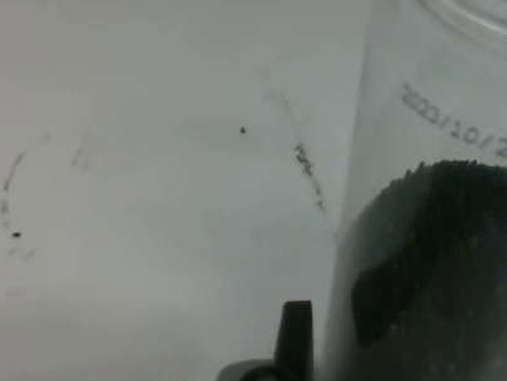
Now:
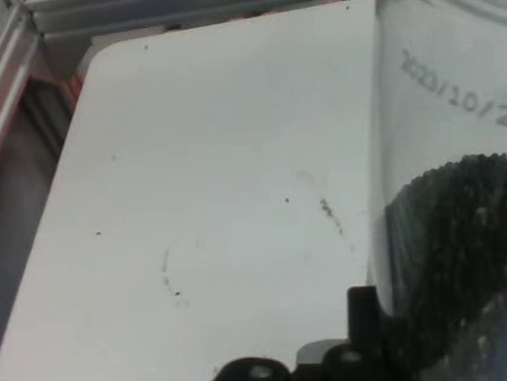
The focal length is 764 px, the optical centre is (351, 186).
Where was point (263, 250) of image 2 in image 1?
[185, 199]
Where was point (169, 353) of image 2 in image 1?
out of view
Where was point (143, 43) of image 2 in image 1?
out of view
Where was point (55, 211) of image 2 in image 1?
out of view
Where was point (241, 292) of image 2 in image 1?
[131, 261]
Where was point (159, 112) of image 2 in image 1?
out of view
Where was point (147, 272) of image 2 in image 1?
out of view
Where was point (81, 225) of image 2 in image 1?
out of view
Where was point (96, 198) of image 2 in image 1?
out of view
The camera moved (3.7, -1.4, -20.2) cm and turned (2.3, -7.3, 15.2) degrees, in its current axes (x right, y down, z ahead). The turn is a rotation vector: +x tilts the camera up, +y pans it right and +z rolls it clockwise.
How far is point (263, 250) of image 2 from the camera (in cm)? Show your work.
Same point in image 1: (185, 199)
Lens distortion: small
Without the rotation = (185, 199) rotated by (-2.3, 7.3, -15.2) degrees = (296, 259)
Disparity in x = 296 − 263 = 33 px
Pixels from centre = 296 − 351 = -55 px
Depth = (focal length × move right − pixels from centre × move ahead) ÷ disparity = (764 × 3.7 − (-55) × (-20.2)) ÷ 33 = (2826.8 − 1111) ÷ 33 = 1715.8 ÷ 33 = 52.0 cm
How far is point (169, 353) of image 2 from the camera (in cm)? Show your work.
Same point in image 1: out of view, so can't triangulate
Estimated depth ≈ 46.6 cm
